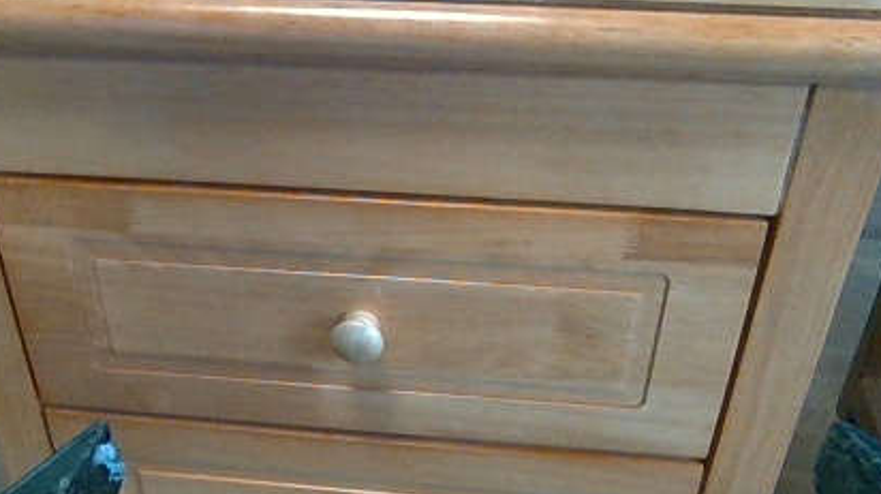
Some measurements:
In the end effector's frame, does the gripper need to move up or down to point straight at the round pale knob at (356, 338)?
Down.
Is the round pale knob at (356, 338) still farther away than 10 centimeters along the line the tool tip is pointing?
Yes.
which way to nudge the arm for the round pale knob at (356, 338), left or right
Left.
